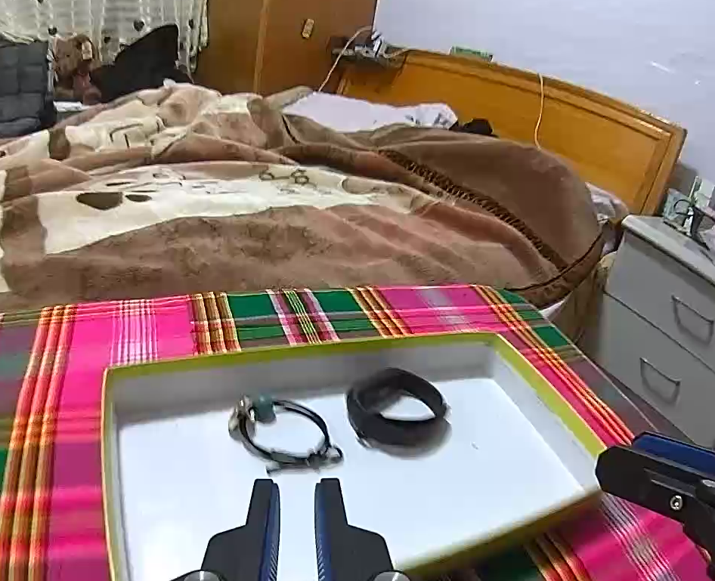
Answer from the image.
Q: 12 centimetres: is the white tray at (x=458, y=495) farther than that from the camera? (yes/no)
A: yes
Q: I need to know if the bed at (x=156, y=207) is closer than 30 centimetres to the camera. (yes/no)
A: no
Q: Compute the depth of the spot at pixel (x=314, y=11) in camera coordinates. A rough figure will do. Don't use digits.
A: one hundred seventy-eight centimetres
